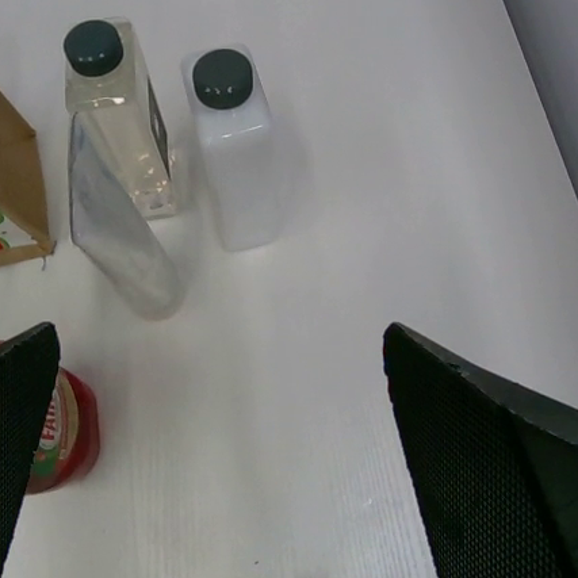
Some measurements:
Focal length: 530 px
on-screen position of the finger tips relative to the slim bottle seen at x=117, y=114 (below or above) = below
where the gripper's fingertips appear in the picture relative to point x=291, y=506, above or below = above
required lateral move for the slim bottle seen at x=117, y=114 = left
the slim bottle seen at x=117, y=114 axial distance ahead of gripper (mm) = 207
